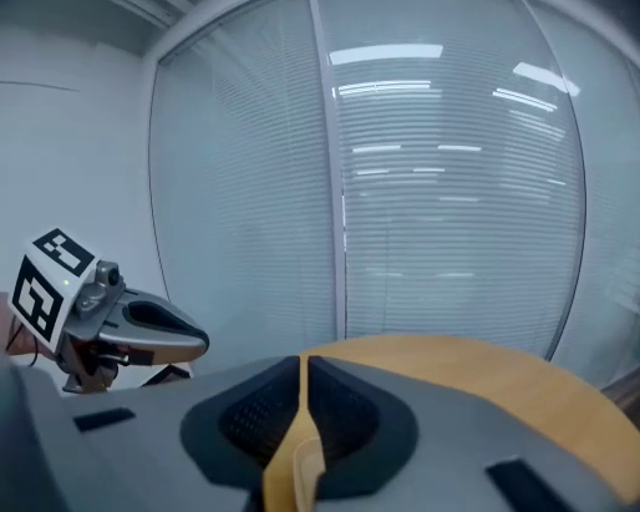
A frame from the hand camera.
Which is nearer in depth, point (360,243) or point (207,262)?
Point (360,243).
So how far is point (243,259) from point (452,355)?
About 83.4 cm.
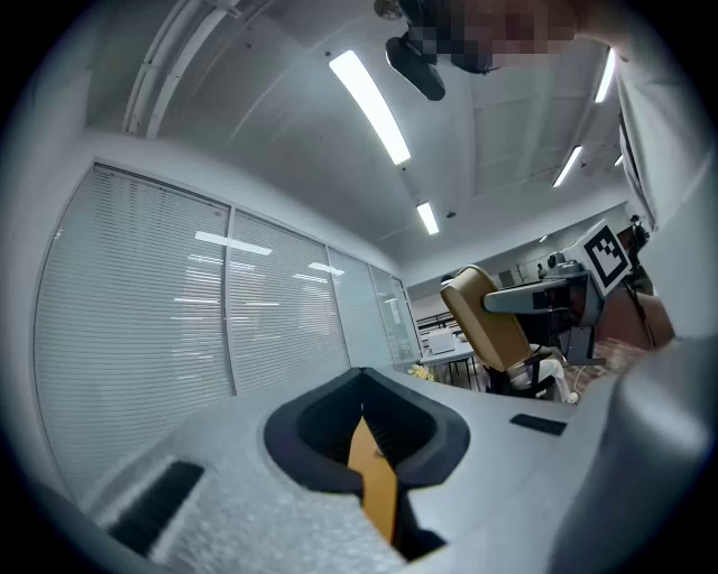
Which is nearer in depth, point (435,165) or the container @ (485,318)?
The container @ (485,318).
So how far is point (405,227) from point (241,299)?
About 354.5 cm.
